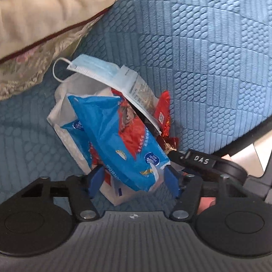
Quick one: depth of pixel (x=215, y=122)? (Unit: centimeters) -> 28.1 cm.
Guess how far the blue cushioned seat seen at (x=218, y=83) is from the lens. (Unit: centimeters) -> 23.7 cm.
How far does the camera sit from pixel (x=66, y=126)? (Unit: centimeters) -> 18.5 cm.
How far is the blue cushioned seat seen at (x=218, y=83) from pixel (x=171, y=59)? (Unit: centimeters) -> 9.4 cm.
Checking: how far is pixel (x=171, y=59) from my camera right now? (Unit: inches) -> 9.5 in.
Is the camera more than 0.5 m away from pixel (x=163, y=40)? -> No.
